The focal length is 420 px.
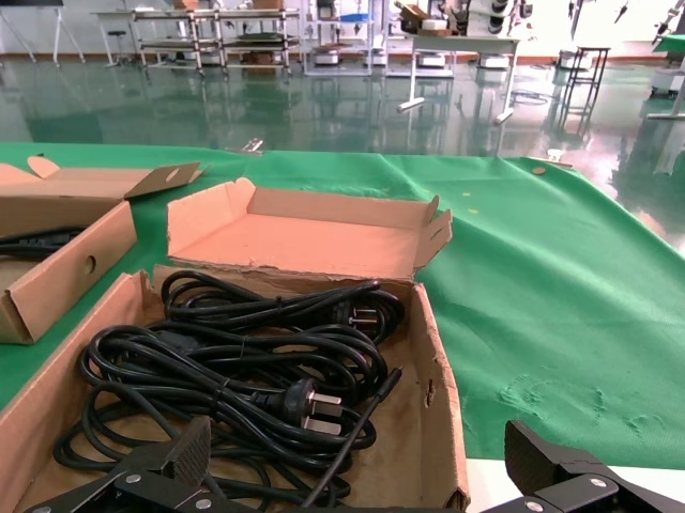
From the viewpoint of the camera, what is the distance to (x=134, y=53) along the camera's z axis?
5222 millimetres

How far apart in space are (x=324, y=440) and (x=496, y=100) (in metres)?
3.948

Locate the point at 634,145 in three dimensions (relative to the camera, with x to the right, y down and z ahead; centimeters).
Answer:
(193.6, -75.5, 277.2)

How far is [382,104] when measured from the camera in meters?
3.648

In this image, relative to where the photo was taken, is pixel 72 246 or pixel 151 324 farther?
pixel 72 246

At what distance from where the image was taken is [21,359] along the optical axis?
0.325m

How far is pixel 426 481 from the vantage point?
0.739 ft

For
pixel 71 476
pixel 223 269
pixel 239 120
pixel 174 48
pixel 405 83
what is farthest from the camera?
pixel 174 48

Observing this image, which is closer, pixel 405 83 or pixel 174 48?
pixel 405 83

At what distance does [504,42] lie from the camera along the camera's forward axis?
8.587 feet

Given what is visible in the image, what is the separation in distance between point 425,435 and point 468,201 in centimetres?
37.4

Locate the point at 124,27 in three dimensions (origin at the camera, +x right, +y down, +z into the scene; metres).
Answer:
(-2.711, -2.858, 5.112)

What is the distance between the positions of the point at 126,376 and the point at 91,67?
625.9 cm

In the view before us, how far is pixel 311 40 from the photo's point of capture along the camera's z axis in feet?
15.566

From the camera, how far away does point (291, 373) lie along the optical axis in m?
0.289

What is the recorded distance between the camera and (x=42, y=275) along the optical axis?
339 millimetres

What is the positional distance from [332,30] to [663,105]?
3.325 m
